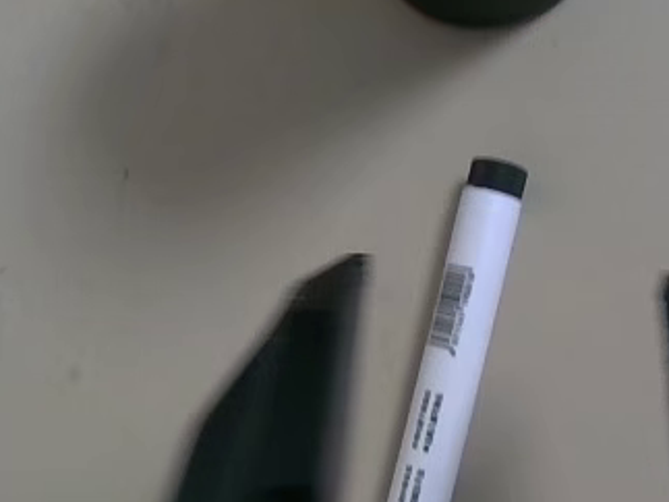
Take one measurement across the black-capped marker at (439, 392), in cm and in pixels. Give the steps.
True size ≈ 1.4 cm
Edges: (415, 387), (475, 401)
Apparent size = √((475 − 415)² + (401 − 387)²) = 62 px
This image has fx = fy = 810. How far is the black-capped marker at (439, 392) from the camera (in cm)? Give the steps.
Distance from the camera = focal length × true size / apparent size = 810 × 1.4 / 62 = 18.3 cm
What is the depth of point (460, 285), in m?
0.184
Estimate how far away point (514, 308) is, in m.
0.187
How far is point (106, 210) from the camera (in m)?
0.223
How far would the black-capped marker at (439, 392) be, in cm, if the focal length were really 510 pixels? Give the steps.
Distance from the camera = focal length × true size / apparent size = 510 × 1.4 / 62 = 11.5 cm
